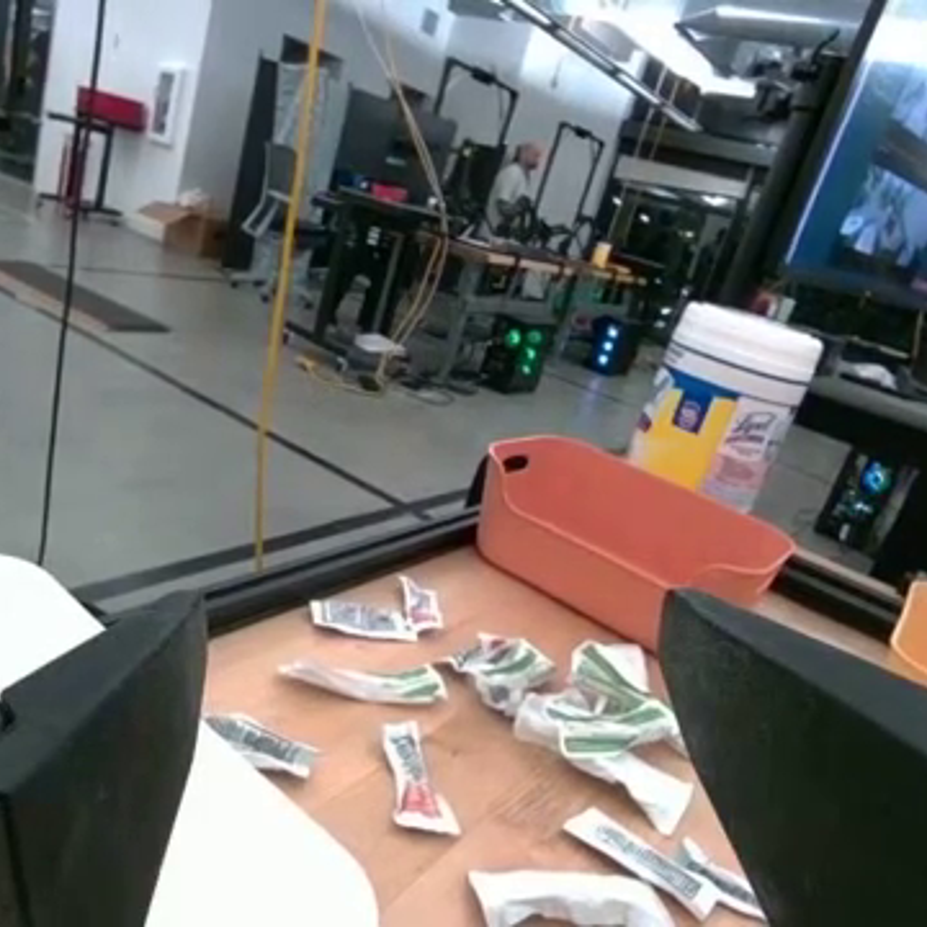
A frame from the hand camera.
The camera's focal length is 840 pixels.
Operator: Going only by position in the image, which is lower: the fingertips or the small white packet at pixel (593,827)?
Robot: the small white packet at pixel (593,827)
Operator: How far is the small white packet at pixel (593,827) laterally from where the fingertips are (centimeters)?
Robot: 9.1 to the right
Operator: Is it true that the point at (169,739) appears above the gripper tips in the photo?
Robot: no
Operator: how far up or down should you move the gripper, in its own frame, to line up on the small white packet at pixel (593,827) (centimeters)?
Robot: 20.5 down
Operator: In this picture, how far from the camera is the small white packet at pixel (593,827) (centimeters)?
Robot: 34.9
